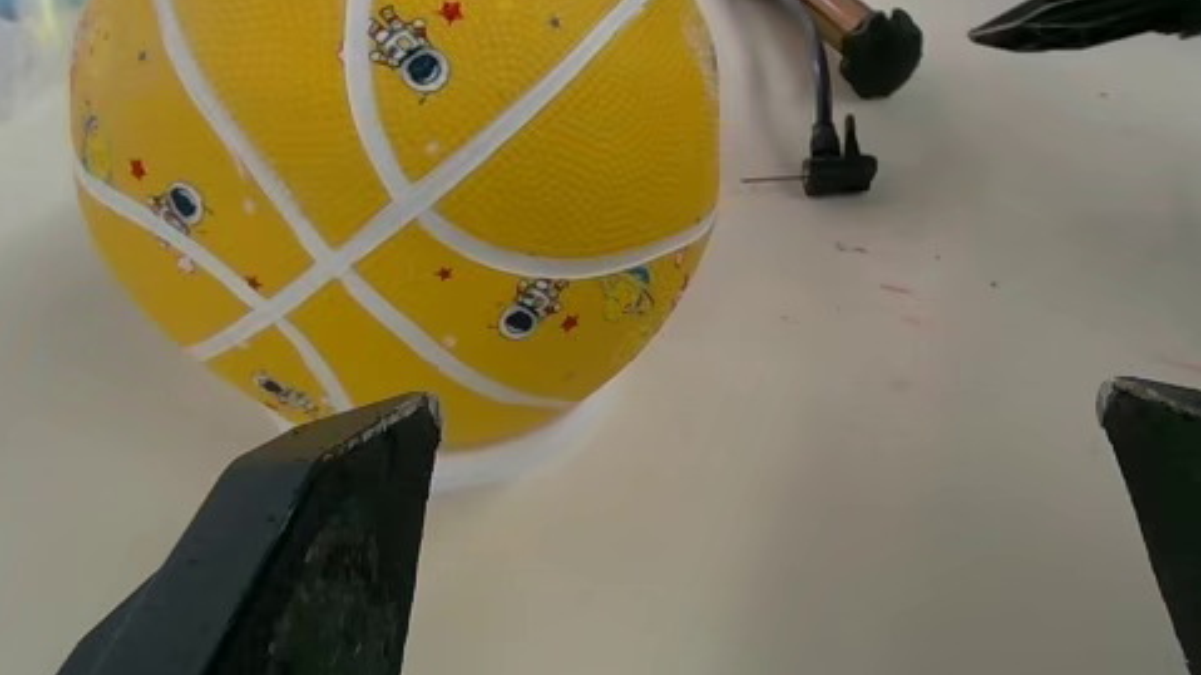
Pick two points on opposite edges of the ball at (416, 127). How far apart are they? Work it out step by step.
True size ≈ 14.7 cm
Edges: (73, 127), (715, 127)
Apparent size = 715 − 73 = 642 px
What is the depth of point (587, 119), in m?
0.21
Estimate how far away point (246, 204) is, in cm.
20.2
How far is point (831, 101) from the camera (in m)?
0.45
